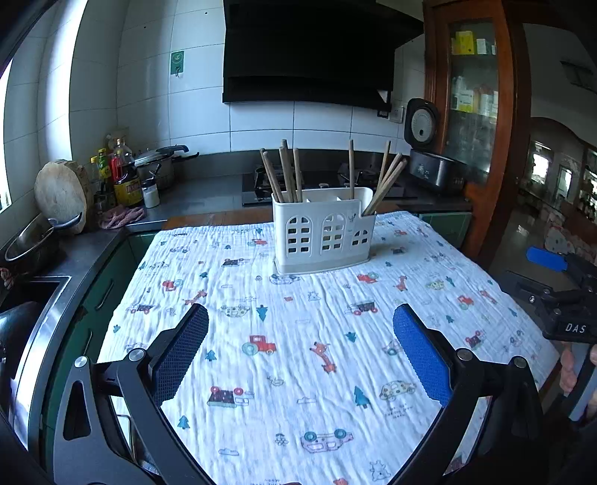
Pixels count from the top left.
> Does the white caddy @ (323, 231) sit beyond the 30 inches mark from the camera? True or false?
false
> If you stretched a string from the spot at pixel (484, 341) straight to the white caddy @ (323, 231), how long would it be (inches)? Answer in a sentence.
I get 13.8 inches.
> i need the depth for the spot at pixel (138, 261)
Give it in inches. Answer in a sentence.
The spot at pixel (138, 261) sits about 27.5 inches away.
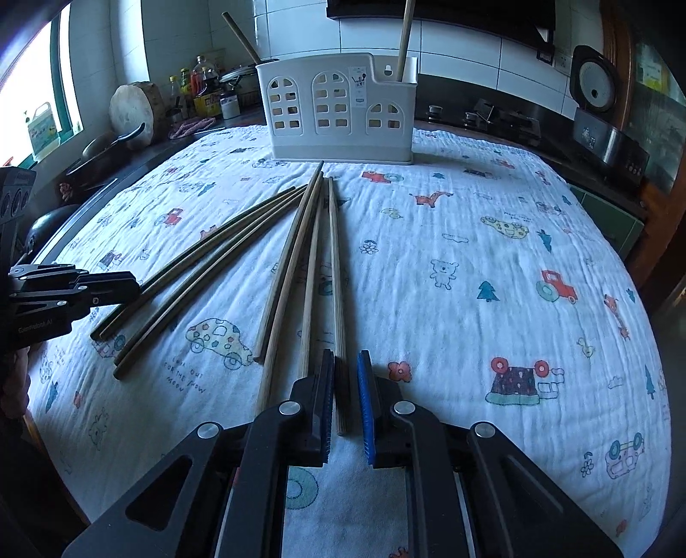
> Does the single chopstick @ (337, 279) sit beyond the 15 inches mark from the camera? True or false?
false
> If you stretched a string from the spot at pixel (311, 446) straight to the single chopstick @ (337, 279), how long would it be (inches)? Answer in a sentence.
I get 4.4 inches.
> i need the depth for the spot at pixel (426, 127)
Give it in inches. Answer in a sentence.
The spot at pixel (426, 127) sits about 18.1 inches away.
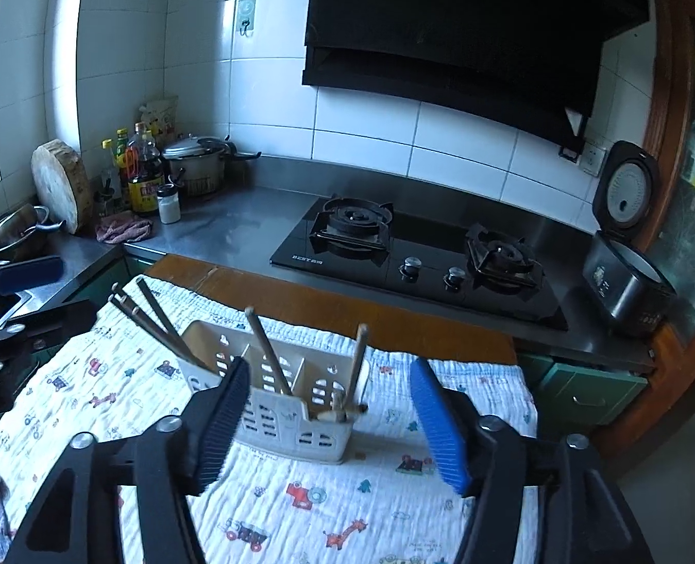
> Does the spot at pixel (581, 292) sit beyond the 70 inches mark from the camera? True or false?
false
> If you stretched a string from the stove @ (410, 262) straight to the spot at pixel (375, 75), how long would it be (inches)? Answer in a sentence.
I get 21.9 inches.
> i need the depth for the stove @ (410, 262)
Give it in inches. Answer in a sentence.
The stove @ (410, 262) sits about 28.4 inches away.
